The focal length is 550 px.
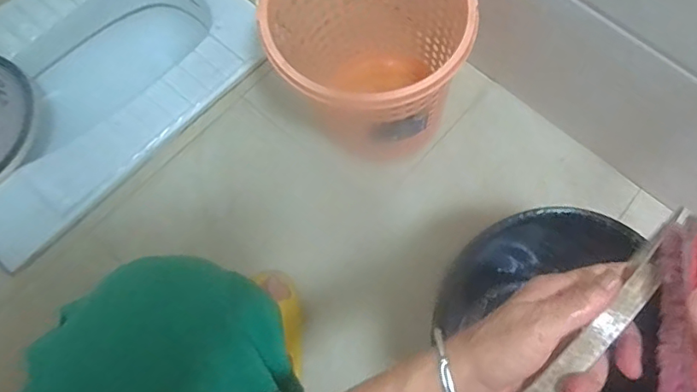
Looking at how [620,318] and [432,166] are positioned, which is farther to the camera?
[432,166]

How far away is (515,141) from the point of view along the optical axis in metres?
0.843

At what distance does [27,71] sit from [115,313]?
2.860 feet

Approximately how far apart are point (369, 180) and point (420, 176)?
85 millimetres

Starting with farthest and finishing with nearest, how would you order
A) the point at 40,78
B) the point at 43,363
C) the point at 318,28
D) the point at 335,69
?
1. the point at 40,78
2. the point at 335,69
3. the point at 318,28
4. the point at 43,363

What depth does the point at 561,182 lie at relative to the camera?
0.832m

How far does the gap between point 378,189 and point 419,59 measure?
22.6 cm

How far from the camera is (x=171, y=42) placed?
3.894ft

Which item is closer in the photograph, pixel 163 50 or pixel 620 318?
pixel 620 318

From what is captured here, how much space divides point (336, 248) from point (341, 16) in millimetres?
352

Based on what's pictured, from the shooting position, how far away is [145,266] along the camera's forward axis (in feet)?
1.311

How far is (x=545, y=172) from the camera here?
0.837m

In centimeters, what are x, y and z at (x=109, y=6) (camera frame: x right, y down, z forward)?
(-43.2, -35.8, 111.9)

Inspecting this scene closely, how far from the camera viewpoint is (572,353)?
308mm

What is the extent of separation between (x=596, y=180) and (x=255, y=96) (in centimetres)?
58.7

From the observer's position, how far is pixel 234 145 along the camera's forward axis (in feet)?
3.159

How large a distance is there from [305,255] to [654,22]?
58.7cm

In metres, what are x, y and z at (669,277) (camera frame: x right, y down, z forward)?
(0.186, 0.048, 0.289)

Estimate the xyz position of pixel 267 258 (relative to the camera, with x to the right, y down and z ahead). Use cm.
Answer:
(-11.5, 9.4, 88.4)

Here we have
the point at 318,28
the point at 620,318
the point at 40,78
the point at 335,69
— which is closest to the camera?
the point at 620,318

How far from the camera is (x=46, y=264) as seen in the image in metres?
0.929

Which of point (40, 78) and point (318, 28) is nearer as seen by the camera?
point (318, 28)

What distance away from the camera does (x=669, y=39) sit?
559 mm
